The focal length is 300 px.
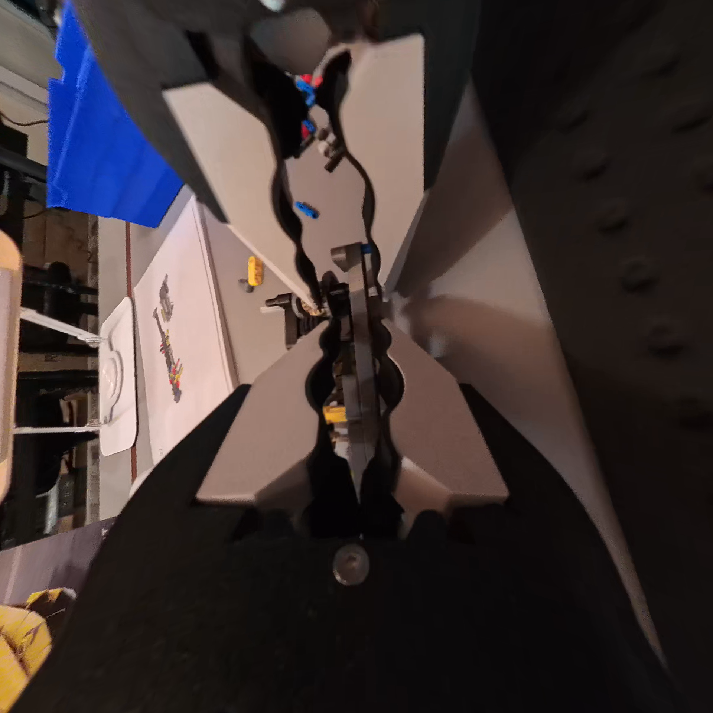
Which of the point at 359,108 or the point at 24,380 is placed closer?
the point at 359,108

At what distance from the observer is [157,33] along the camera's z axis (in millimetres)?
73

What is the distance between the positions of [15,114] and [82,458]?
374.2 cm

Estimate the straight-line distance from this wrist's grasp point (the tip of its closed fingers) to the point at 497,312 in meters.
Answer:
0.067

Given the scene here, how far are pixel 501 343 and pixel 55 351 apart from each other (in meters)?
2.192

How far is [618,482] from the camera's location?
0.329 feet

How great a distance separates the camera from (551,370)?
125mm

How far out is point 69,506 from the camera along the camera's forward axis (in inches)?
114.94

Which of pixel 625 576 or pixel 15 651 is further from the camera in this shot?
pixel 15 651

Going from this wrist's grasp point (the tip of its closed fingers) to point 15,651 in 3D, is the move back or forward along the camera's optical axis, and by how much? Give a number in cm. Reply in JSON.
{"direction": "forward", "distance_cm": 11.2}

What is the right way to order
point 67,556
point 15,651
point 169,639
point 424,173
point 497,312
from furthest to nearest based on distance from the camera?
point 67,556, point 15,651, point 497,312, point 424,173, point 169,639

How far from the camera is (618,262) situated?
9.9cm

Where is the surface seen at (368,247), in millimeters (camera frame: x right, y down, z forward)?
(6, -54, 149)

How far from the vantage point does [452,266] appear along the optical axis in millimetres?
154

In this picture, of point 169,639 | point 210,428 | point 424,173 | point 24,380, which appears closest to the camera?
point 169,639

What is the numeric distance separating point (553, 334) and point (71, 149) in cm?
43.2

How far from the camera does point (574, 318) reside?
109mm

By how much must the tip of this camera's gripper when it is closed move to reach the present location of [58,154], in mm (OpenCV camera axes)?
(-356, -227, 205)

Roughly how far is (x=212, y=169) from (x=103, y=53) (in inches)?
1.26

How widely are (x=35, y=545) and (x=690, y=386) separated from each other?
50.8cm

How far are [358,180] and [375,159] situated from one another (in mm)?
110

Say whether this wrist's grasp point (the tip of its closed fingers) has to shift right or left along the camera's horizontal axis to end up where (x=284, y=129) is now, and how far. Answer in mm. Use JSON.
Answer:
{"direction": "left", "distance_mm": 26}

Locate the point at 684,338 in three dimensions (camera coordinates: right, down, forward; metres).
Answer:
(0.097, -0.005, 0.089)

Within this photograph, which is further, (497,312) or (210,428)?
(497,312)

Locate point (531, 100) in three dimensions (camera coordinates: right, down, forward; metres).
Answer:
(0.069, -0.101, 0.119)

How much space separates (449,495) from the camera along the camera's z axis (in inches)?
2.52

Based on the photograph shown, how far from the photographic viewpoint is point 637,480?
0.314ft
